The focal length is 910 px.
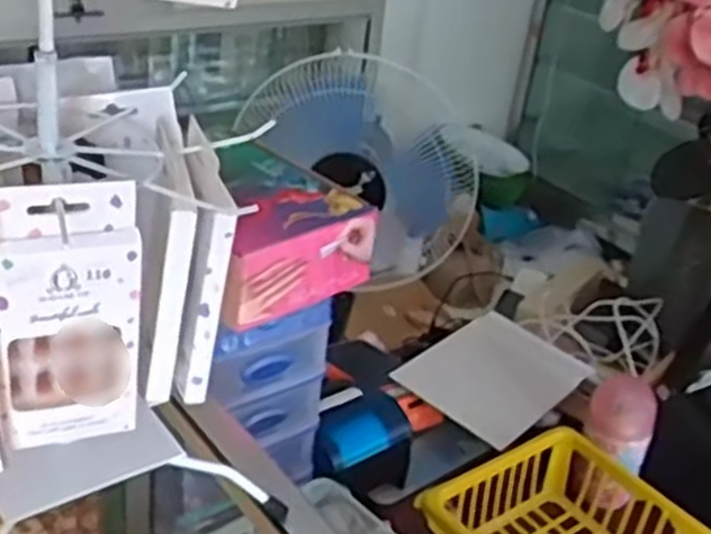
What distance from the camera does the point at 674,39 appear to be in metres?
1.00

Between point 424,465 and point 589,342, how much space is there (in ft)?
0.86

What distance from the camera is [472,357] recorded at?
3.514 ft

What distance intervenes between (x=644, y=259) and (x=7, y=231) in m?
0.95

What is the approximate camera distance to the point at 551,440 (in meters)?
0.89

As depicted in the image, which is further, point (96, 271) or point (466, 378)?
point (466, 378)

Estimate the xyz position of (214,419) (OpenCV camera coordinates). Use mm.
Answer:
(-94, 101, 600)

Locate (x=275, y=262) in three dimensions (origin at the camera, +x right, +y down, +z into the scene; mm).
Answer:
(-58, -3, 662)

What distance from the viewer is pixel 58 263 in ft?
1.30

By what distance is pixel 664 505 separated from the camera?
0.83 m

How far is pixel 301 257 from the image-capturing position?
2.215 ft

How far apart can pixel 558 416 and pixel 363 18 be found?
54.57 inches

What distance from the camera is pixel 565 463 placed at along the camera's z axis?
0.91m

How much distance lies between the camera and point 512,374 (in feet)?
3.50

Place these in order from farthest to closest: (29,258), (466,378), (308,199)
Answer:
(466,378) > (308,199) > (29,258)

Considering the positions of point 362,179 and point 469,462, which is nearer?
point 469,462

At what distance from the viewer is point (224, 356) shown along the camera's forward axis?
708mm

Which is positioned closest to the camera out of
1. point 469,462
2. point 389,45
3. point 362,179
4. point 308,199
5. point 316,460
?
point 308,199

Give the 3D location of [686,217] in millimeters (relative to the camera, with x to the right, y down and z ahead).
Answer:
(389, -58, 1074)

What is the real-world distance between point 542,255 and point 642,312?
183.2 cm

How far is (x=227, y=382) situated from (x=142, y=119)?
0.29 meters

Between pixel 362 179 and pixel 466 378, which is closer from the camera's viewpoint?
pixel 466 378

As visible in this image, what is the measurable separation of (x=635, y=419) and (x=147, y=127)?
593mm
